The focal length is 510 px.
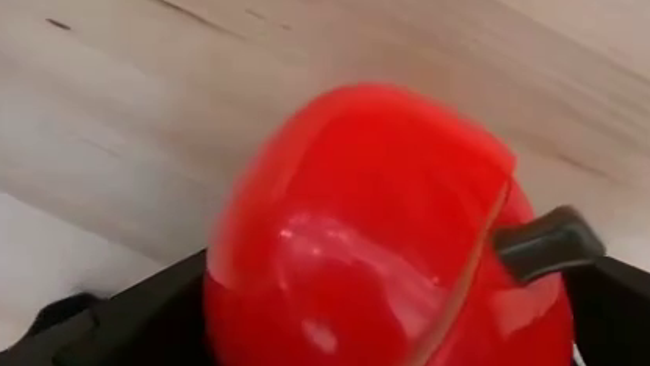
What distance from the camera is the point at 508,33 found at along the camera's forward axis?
0.106m

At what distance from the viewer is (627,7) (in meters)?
0.102

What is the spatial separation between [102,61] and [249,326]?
6.9cm

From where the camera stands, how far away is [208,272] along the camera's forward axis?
0.086 m

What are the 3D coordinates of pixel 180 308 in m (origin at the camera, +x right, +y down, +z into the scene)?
(-0.023, 0.020, 0.083)

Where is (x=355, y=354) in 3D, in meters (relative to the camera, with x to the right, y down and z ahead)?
(0.005, 0.025, 0.076)

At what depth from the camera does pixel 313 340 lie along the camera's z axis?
0.075 m

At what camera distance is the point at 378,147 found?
79mm

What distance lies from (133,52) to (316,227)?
64 millimetres

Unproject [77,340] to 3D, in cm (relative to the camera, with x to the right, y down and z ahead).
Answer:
(-3.1, 2.0, 6.6)

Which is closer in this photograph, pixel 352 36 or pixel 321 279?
pixel 321 279

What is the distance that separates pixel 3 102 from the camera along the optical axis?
117 mm

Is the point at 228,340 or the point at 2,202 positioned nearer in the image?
the point at 228,340

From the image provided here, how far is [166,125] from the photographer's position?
0.383 feet

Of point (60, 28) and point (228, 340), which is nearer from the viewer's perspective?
point (228, 340)

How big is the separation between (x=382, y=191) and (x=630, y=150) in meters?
0.072

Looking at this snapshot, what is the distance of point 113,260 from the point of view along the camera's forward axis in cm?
13.1

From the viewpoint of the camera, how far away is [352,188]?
76 millimetres

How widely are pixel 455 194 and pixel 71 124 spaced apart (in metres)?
0.089

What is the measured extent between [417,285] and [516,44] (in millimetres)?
62

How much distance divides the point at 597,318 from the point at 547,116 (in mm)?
45
